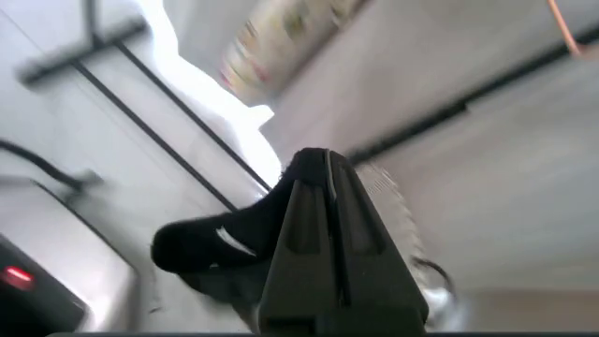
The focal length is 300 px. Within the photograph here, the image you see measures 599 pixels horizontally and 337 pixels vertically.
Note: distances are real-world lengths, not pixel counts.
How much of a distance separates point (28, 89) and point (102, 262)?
0.57m

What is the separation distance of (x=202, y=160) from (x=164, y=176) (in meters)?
0.13

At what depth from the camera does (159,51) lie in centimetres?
98.2

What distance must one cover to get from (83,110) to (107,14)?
1.128ft

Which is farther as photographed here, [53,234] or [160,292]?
[160,292]

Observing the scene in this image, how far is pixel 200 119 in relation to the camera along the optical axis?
38.63 inches

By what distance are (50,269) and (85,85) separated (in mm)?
567

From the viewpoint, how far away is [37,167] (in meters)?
0.71

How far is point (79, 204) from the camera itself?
29.88 inches

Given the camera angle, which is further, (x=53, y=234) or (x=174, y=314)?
(x=174, y=314)

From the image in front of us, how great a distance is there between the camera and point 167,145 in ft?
2.98

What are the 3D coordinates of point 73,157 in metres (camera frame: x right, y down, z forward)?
(-0.592, -0.035, 0.774)

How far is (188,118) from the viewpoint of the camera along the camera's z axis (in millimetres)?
965

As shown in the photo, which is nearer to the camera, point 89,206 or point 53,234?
point 53,234

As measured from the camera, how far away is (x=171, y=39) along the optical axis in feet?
3.31

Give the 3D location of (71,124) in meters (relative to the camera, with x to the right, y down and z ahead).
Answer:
(-0.613, -0.125, 0.795)

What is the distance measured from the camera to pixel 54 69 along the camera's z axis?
2.655ft

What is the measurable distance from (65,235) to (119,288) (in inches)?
5.42

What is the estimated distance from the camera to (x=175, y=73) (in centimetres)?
98.9

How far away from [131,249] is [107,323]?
1.017ft

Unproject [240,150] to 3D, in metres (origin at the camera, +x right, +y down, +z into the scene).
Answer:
(-0.198, -0.070, 1.027)
